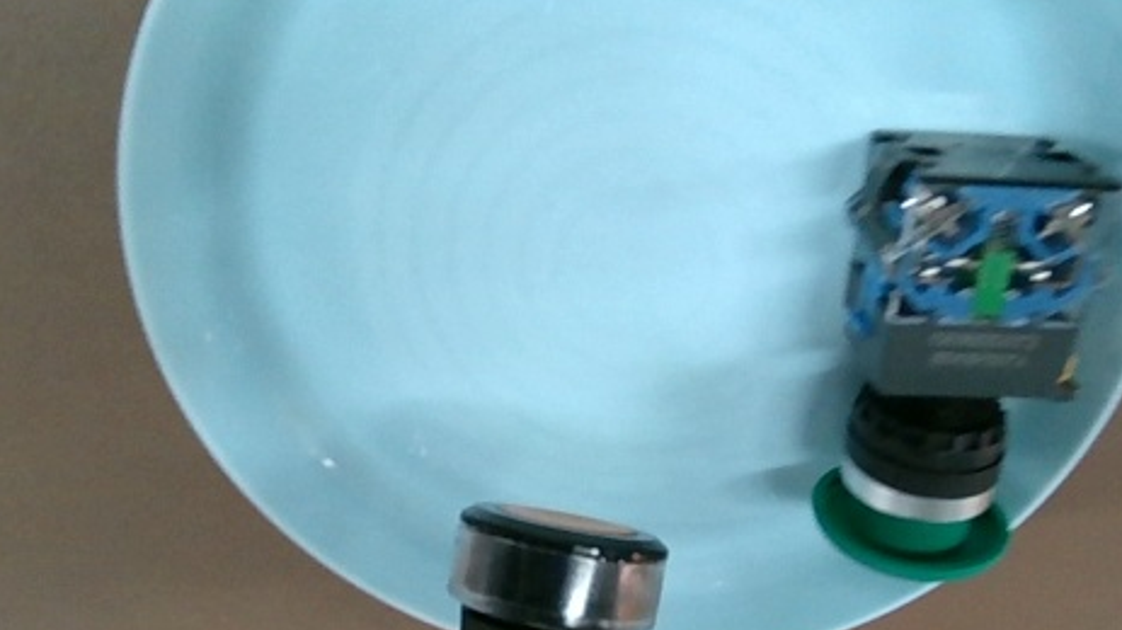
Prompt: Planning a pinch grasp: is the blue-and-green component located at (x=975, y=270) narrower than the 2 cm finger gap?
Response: no

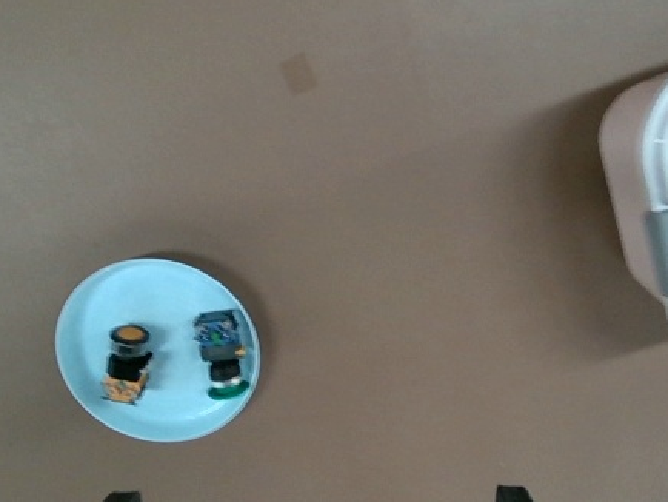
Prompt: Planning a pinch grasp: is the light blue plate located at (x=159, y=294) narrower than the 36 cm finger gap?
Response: yes

